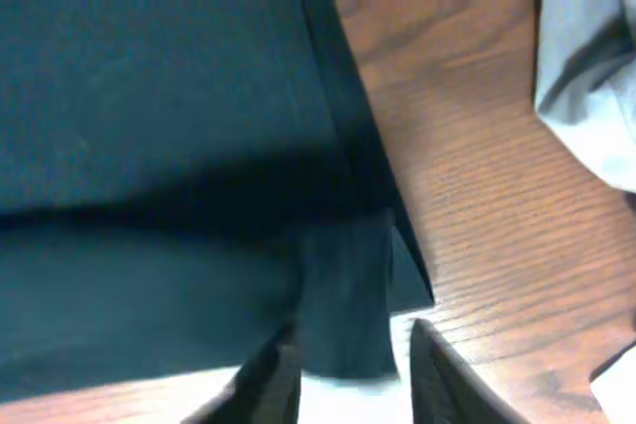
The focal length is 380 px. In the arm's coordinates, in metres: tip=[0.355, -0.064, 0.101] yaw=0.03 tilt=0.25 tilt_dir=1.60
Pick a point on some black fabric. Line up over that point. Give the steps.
Black fabric: at (181, 145)
Spot straight below the gripper: (355, 237)
Error right in the picture ~ -0.090 m
Error up in the picture ~ 0.049 m
Picture right, in the arm's axes = (cos(yaw), sin(yaw)) = (cos(0.03), sin(0.03)) = (1.000, 0.030)
Picture up, in the arm's axes = (-sin(yaw), cos(yaw)) = (-0.030, 1.000)
Move = error right * picture right + error up * picture up = -0.090 * (1.000, 0.030) + 0.049 * (-0.030, 1.000) = (-0.091, 0.046) m
Goal = tip + move = (0.355, -0.064) + (-0.091, 0.046) = (0.264, -0.018) m
Length of the move = sqrt((-0.091)**2 + 0.046**2) = 0.102 m
Already lined up (within 0.02 m)? 0.102 >= 0.02, so no
